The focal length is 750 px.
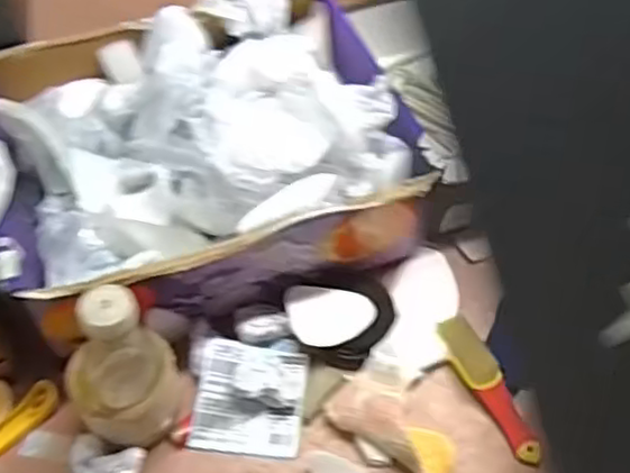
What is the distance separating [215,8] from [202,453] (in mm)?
499

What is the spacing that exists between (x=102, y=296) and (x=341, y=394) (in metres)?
0.266

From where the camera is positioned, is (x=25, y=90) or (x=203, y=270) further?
(x=25, y=90)

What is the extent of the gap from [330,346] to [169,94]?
0.975ft

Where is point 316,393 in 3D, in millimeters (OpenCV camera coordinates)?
(1, 152, 725)

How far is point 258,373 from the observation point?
71.5 centimetres

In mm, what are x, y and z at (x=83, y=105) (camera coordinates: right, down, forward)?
(-253, -144, 828)

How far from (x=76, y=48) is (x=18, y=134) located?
0.150 meters

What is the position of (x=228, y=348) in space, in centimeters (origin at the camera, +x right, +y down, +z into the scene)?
(-8.4, 10.9, 73.0)

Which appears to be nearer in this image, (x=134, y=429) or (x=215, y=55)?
(x=134, y=429)

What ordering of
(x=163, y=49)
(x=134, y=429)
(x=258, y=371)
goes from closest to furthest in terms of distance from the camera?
(x=134, y=429) → (x=258, y=371) → (x=163, y=49)

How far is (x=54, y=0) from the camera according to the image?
994mm

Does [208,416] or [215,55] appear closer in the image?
[208,416]

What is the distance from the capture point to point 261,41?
0.913 meters

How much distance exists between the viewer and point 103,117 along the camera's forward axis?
0.803 meters

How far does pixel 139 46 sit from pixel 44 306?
33.2 centimetres

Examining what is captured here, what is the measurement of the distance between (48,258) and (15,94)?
0.197 meters

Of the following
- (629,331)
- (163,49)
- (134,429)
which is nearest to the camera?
(629,331)

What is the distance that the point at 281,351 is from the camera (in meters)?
0.746

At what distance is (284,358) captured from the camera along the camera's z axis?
0.737 m

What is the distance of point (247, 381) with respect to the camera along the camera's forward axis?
0.707m

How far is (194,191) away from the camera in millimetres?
754

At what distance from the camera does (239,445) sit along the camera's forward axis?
700 mm
